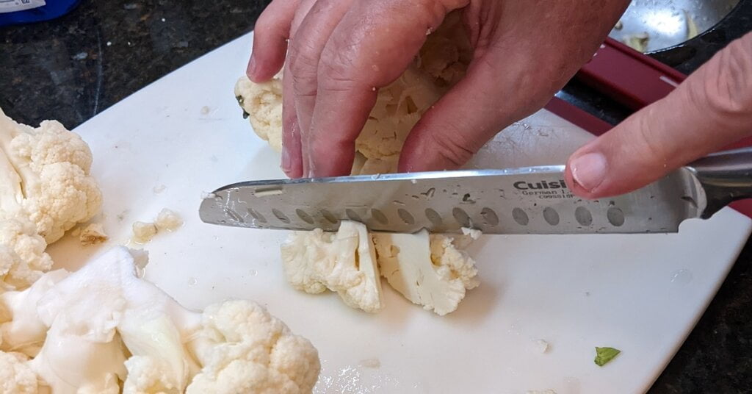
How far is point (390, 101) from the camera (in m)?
0.252
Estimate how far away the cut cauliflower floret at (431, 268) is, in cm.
23.8
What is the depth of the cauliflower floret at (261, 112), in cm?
27.9
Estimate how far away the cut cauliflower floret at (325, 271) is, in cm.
24.0
